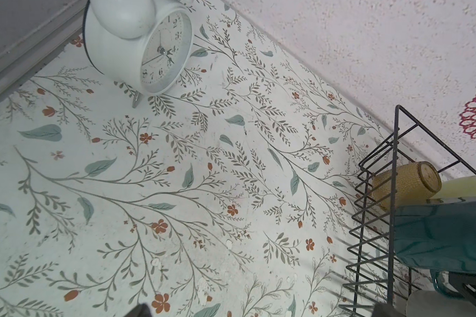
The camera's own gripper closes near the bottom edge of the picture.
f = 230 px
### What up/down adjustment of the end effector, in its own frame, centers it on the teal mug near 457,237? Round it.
Down: 7 centimetres.

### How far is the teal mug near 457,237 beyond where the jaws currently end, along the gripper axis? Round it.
14 centimetres.

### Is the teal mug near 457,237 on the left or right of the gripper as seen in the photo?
Right.

